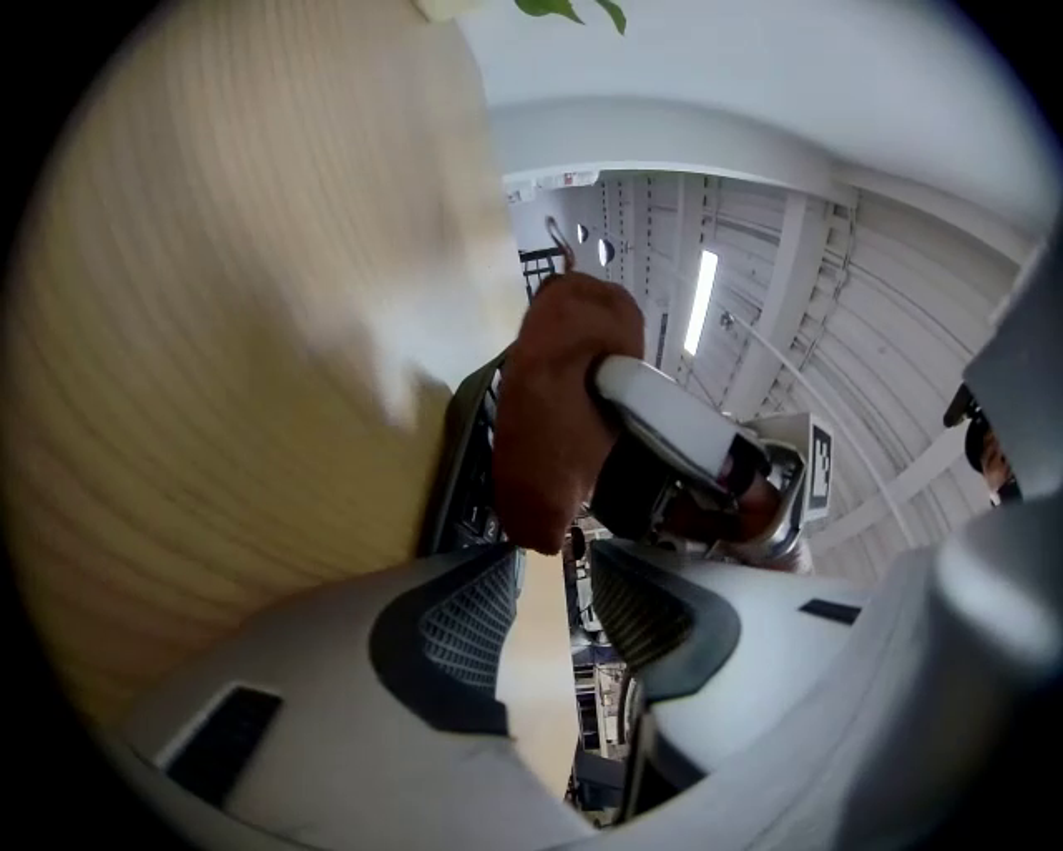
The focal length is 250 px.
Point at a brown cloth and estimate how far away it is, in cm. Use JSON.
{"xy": [555, 441], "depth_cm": 10.6}
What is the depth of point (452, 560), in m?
0.08
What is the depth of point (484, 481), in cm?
12.0
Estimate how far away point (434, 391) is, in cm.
12.4
